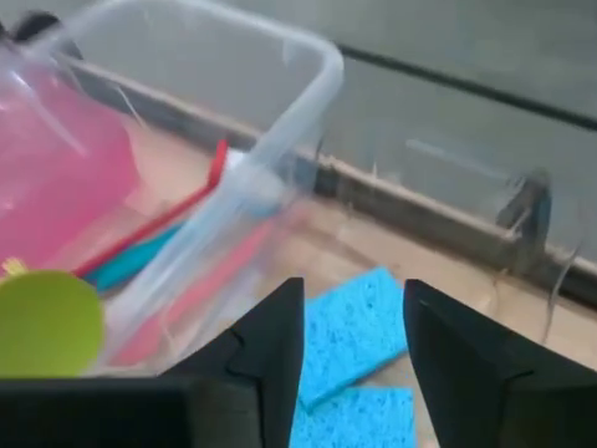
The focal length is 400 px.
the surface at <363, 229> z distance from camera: 0.351 metres
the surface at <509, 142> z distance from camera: 1.510 metres
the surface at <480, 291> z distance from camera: 0.316 metres
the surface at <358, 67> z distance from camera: 1.801 metres
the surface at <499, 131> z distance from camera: 1.541 metres
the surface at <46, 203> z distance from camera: 0.325 metres
